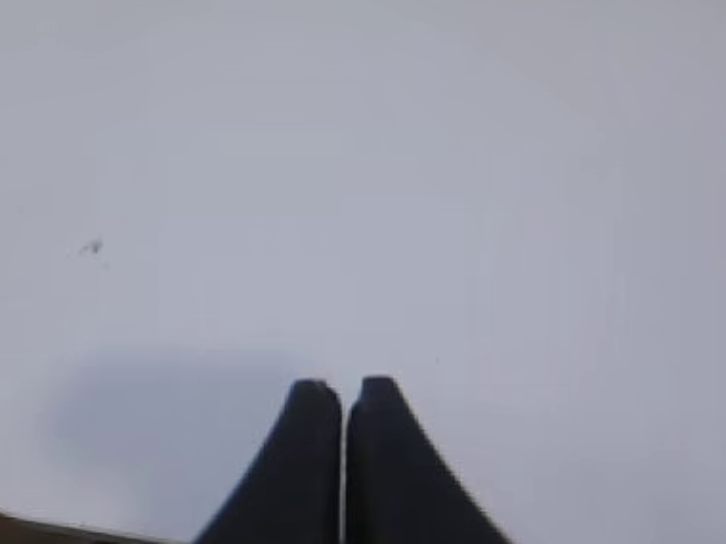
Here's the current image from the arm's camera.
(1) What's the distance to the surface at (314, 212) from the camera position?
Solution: 14.0 inches.
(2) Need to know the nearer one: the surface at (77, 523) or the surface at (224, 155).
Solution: The surface at (77, 523).
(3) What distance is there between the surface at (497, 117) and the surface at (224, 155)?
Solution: 4.4 inches.
